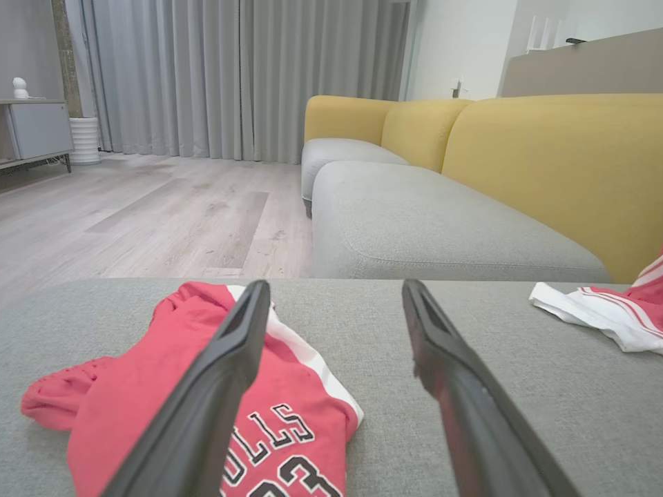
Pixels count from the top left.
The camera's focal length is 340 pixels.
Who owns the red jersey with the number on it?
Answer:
I can't tell from the photo who owns it.
which is deeper the point at x=347, y=359 or the yellow backrest @ x=581, y=172
Answer:
The yellow backrest @ x=581, y=172.
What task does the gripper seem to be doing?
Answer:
It seems to be about to pick up or tidy clothing lying on a grey surface.
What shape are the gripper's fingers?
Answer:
They are long and narrow.
Which one is less deep in the scene, the point at x=39, y=109 or the point at x=385, y=76?
Answer:
The point at x=39, y=109.
